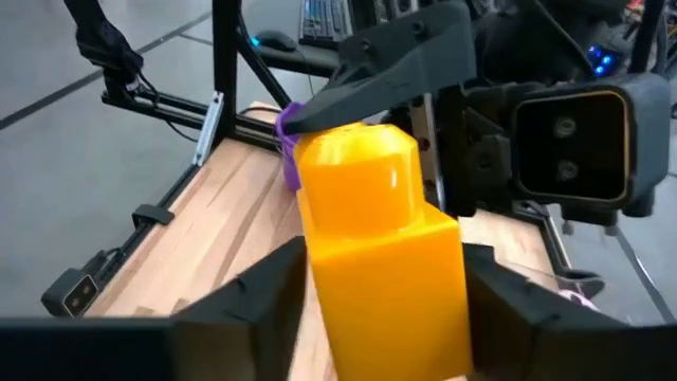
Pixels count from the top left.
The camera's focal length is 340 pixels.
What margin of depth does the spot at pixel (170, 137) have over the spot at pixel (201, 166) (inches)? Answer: Approximately 53.0 inches.
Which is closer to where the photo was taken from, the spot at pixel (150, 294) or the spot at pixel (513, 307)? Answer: The spot at pixel (513, 307) is closer.
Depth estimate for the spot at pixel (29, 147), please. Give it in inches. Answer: It's roughly 68.6 inches from the lens.
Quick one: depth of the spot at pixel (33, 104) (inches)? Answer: Somewhere near 78.1 inches.
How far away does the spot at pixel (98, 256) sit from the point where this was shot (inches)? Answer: Somewhere near 18.1 inches.
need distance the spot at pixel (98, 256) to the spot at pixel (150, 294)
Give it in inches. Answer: About 3.3 inches.
